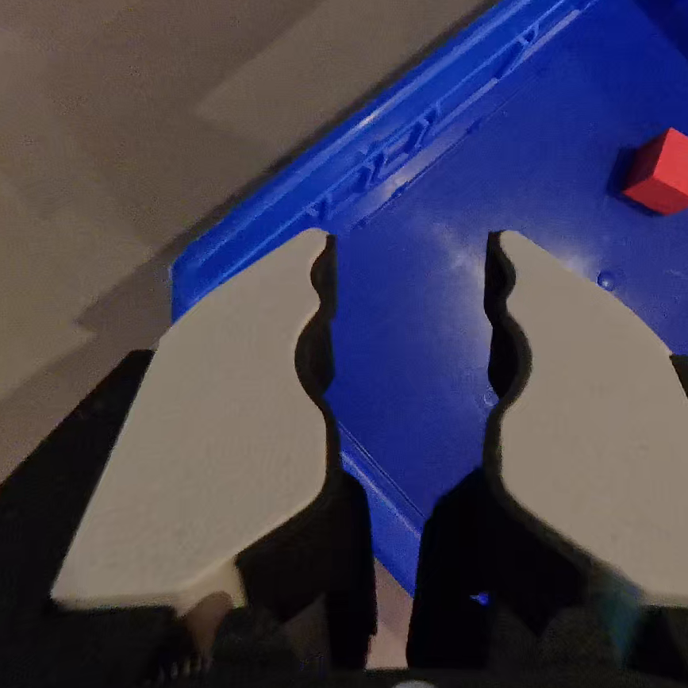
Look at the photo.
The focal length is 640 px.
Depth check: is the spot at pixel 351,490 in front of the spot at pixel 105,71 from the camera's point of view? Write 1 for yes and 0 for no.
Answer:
1
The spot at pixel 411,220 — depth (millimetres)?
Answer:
approx. 270 mm
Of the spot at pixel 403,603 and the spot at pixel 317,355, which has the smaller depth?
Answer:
the spot at pixel 317,355
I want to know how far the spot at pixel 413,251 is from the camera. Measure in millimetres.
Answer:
approx. 270 mm
